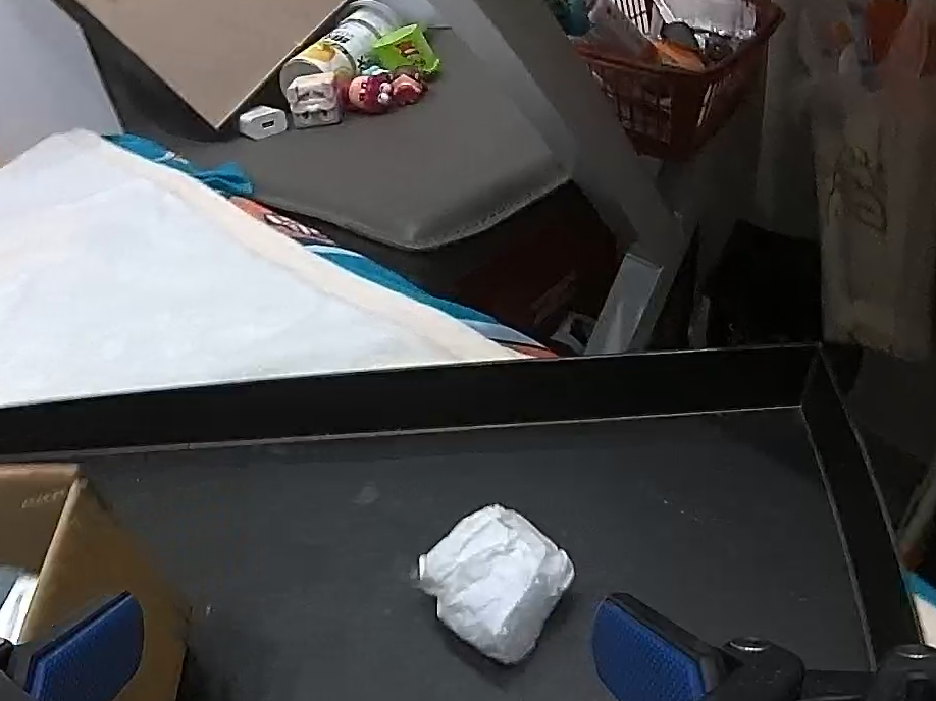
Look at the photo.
Question: Give me the range from the camera to the white tissue seen at 496,579.
[A] 67.2 cm [B] 21.9 cm [C] 38.3 cm
Answer: B

Question: How far into the scene is the black tray, counting from the camera?
[A] 25.1 cm [B] 14.3 cm
Answer: A

Question: Give the depth of the red basket relative to the camera.
[A] 42.6 cm [B] 21.2 cm
Answer: A

Question: Jaw opening for the white tissue seen at 496,579?
[A] 4.0 cm [B] 6.8 cm
Answer: A

Question: Work out how far the box seen at 59,542 is from the camera's viewpoint.
[A] 8.9 cm [B] 17.5 cm
Answer: B

